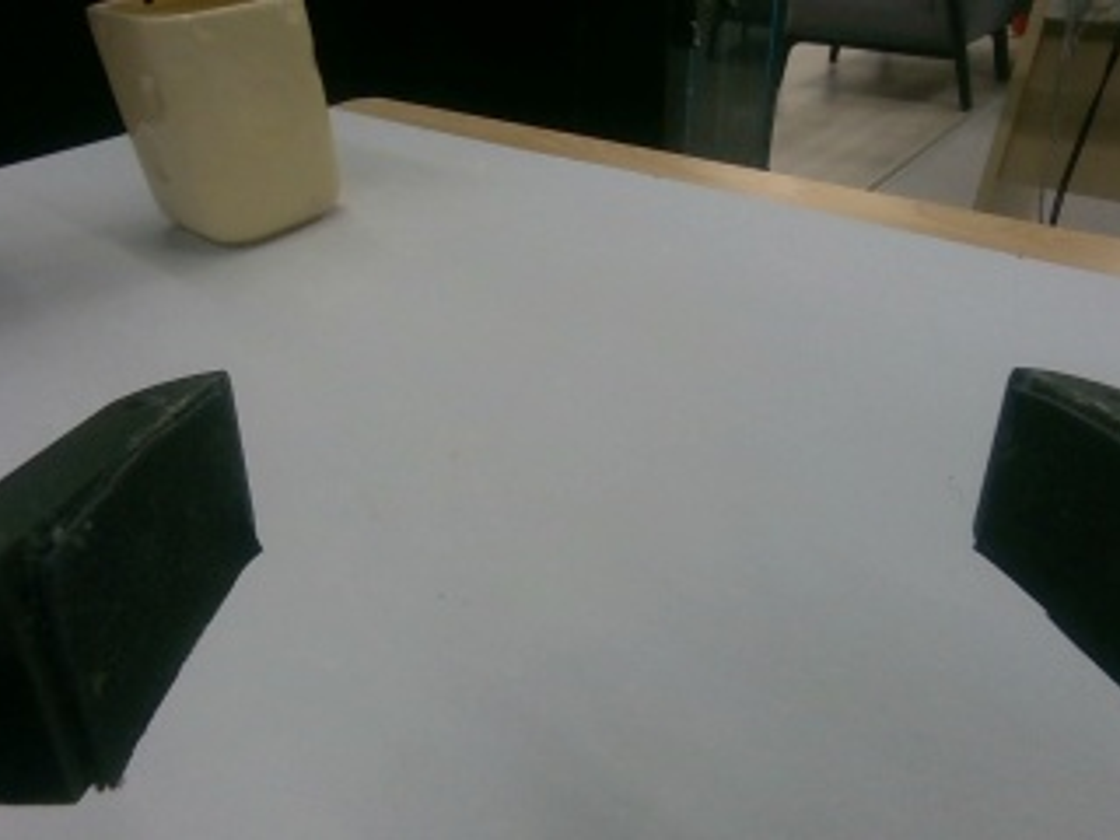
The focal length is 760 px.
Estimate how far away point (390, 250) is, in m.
0.394
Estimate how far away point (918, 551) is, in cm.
21.2
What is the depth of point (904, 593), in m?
0.200
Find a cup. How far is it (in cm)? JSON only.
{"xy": [208, 61], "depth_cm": 34.5}
